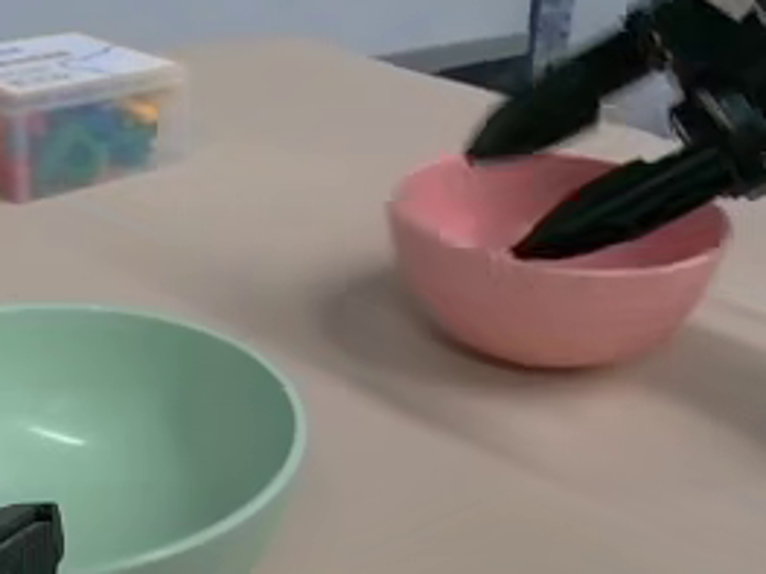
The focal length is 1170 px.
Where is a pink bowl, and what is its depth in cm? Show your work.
Pixel: (549, 304)
Endpoints: (397, 260), (720, 260)
Span in the image = 720 - 397 = 323 px
Physical span ≈ 11.4 cm
Distance from the camera = focal length · physical span / span in the image = 1170 · 11.4 / 323 = 41.3 cm
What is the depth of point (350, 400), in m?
0.41
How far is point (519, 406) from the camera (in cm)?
41.8
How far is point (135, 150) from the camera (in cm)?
62.8
